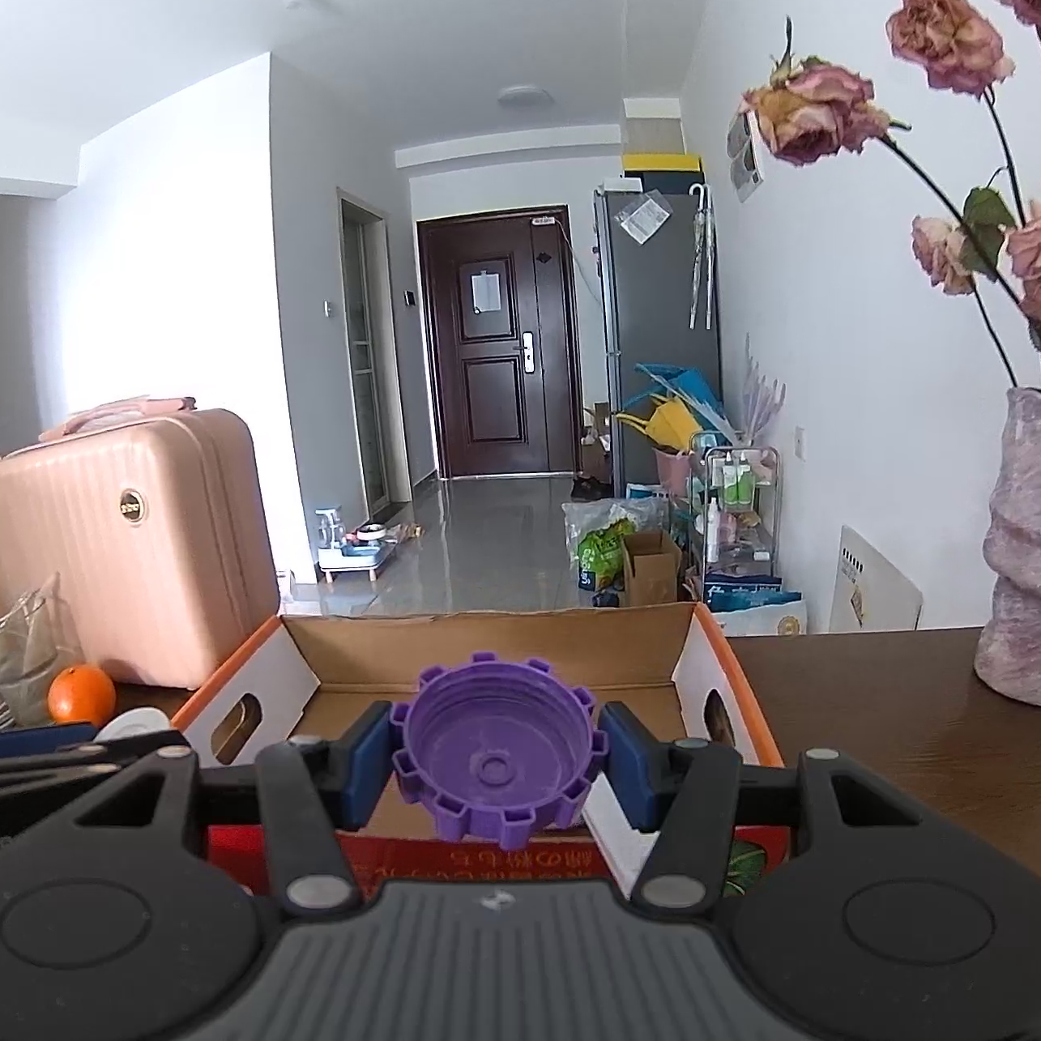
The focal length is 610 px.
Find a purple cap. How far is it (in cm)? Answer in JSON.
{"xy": [496, 758], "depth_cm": 13.5}
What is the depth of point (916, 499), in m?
0.910
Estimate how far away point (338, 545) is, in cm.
291.8
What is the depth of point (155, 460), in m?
0.392
